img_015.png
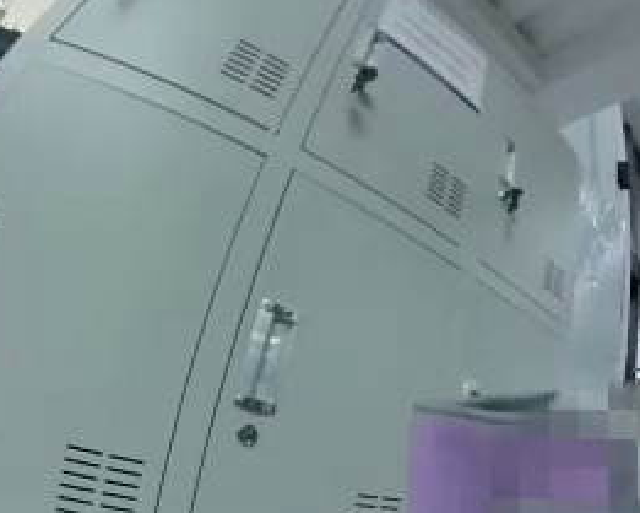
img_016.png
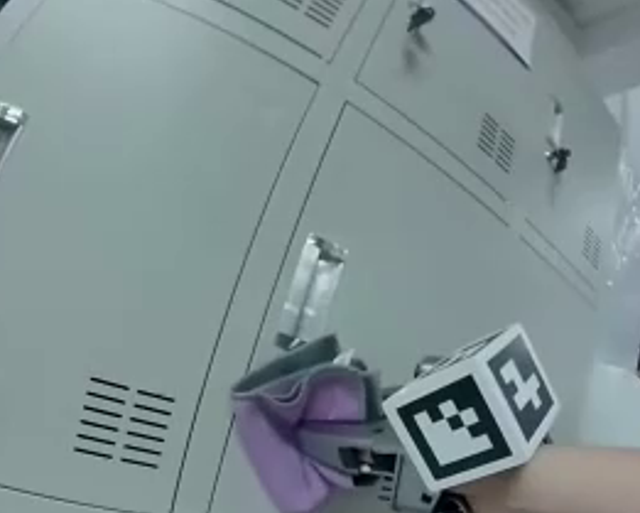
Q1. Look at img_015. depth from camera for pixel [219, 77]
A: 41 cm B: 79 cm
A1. A

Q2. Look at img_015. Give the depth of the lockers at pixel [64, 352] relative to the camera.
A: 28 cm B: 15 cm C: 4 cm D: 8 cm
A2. A

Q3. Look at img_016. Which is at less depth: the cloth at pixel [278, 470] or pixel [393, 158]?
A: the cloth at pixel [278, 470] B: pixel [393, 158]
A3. A

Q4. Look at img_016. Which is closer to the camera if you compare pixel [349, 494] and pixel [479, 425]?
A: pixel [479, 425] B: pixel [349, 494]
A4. A

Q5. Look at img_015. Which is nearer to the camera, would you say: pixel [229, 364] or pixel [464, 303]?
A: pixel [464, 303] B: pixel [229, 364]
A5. B

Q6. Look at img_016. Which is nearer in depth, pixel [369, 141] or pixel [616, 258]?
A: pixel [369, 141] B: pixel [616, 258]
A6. A

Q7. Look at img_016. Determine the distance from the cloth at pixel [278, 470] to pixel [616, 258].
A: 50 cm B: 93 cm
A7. B

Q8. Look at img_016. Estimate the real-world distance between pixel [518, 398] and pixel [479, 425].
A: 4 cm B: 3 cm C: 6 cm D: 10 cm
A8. B

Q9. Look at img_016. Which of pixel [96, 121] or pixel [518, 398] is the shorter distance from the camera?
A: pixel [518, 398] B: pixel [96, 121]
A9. A

